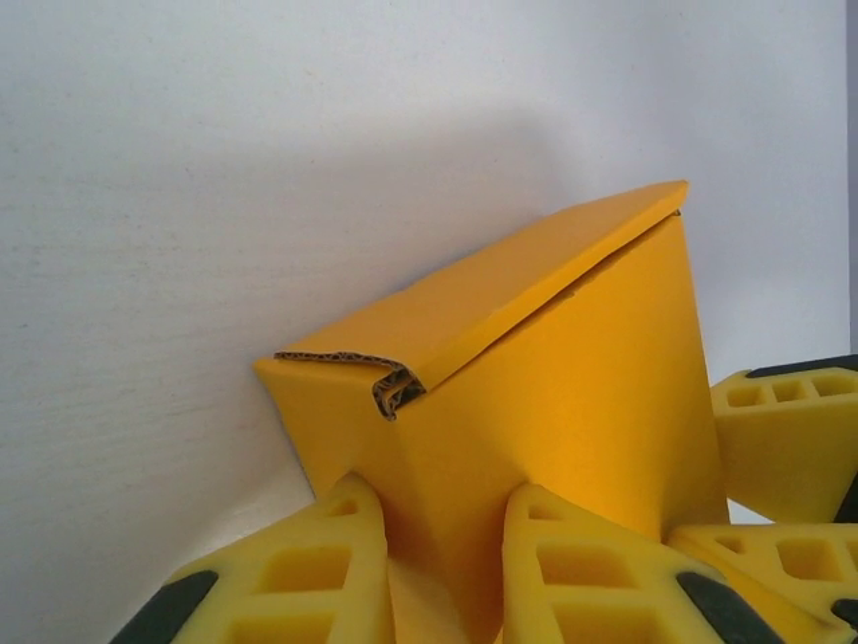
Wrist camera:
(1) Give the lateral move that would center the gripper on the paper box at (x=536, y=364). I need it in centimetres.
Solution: Right 1.8 centimetres
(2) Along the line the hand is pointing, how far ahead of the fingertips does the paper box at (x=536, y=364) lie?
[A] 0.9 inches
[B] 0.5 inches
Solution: B
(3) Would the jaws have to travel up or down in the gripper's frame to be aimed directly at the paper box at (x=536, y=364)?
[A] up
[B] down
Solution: A
